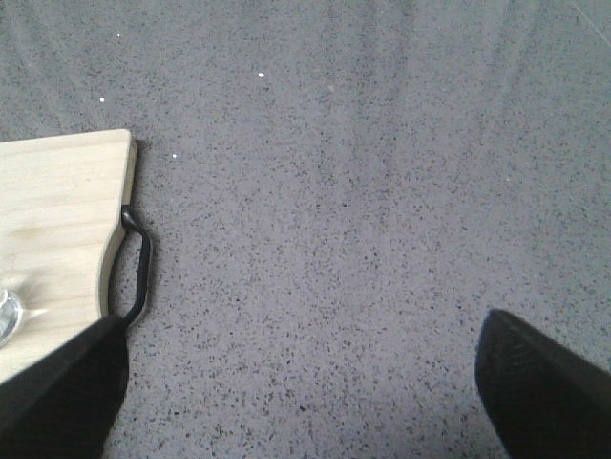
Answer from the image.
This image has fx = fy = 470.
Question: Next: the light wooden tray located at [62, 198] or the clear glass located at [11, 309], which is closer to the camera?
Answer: The clear glass.

